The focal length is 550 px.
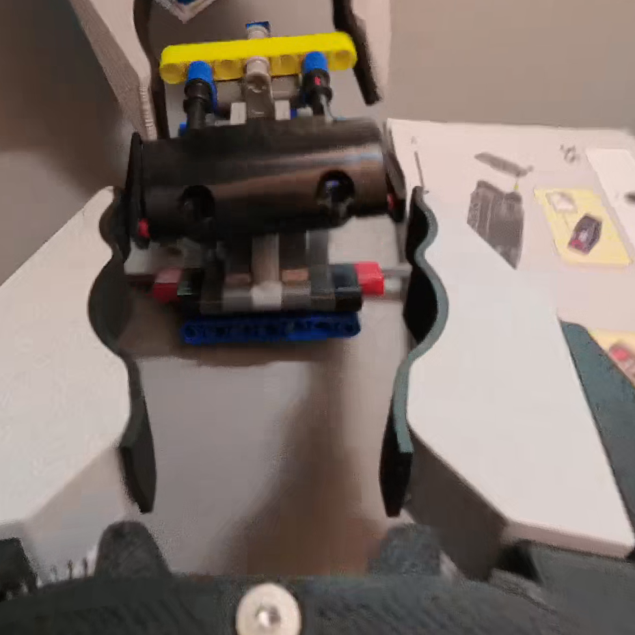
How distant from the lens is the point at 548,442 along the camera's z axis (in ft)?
0.25

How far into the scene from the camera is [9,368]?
7.7 cm

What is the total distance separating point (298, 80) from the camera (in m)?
0.15

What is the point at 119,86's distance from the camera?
14.4 cm

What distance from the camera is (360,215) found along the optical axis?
0.13 meters

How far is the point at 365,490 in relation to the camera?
178mm

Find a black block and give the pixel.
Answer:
[261, 180]

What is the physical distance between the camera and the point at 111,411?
74 mm

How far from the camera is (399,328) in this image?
7.66 inches
